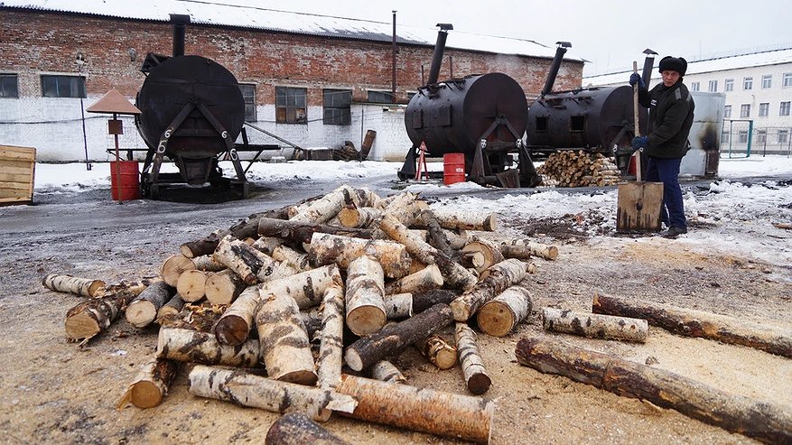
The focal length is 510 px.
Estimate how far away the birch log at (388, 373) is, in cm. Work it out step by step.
Endpoints: (371, 373), (406, 378)
Actual size ≈ 18.1 cm
Size in pixels = √((406 − 371)² + (378 − 373)²) = 35 px
Distance from the camera = focal length × actual size ÷ size in pixels = 510 × 18.1 ÷ 35 = 263.7 cm
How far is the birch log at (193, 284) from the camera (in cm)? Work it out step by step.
Endpoints: (192, 269), (192, 302)
Actual size ≈ 22.0 cm
Size in pixels = 302 − 269 = 33 px
Distance from the camera = focal length × actual size ÷ size in pixels = 510 × 22.0 ÷ 33 = 340.0 cm
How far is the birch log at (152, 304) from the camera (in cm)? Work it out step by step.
Endpoints: (168, 285), (129, 324)
Actual size ≈ 35.7 cm
Size in pixels = √((168 − 129)² + (324 − 285)²) = 55 px
Distance from the camera = focal length × actual size ÷ size in pixels = 510 × 35.7 ÷ 55 = 331.0 cm
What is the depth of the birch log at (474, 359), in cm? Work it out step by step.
Endpoints: (458, 323), (482, 394)
Actual size ≈ 39.8 cm
Size in pixels = √((482 − 458)² + (394 − 323)²) = 75 px
Distance from the camera = focal length × actual size ÷ size in pixels = 510 × 39.8 ÷ 75 = 270.6 cm
